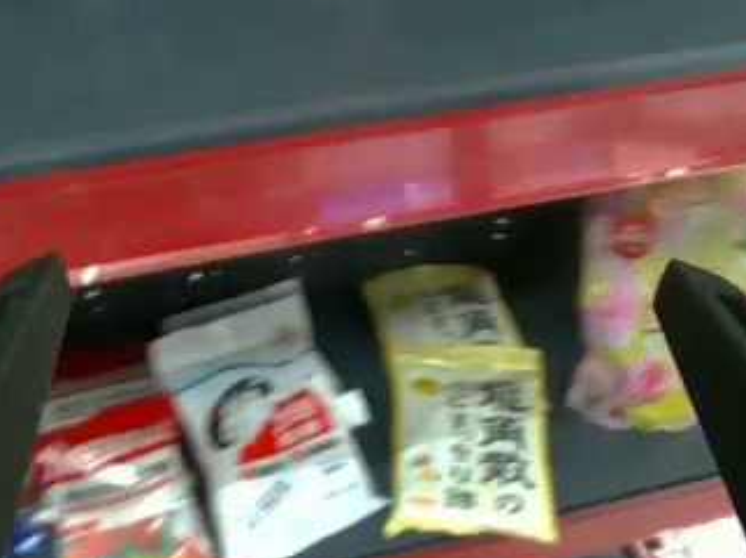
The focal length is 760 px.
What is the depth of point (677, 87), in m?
0.30
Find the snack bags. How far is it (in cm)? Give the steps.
Location: (463, 410)
Edge pixels: (396, 440), (547, 444)
Size in pixels = √((547 - 396)² + (444 - 440)²) = 151 px
True size ≈ 12.7 cm
Distance from the camera = focal length × true size / size in pixels = 760 × 12.7 / 151 = 63.9 cm
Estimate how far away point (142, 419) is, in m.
0.64
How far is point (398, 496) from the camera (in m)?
0.62
